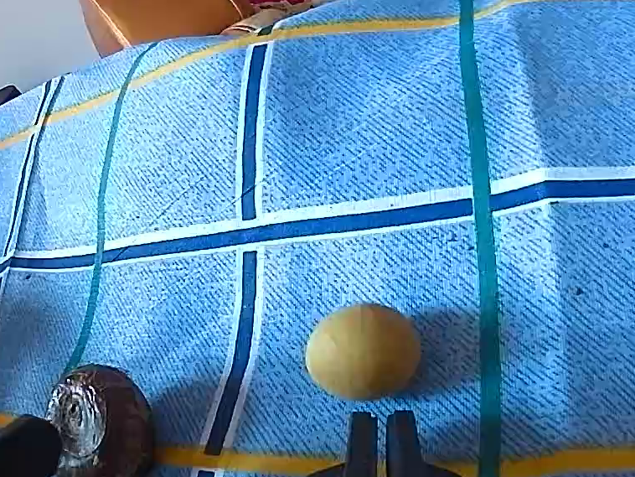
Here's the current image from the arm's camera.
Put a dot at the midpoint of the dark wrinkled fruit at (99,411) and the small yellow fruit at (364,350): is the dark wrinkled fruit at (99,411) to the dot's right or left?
Left

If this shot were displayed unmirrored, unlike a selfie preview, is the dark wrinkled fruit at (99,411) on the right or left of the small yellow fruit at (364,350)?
Left

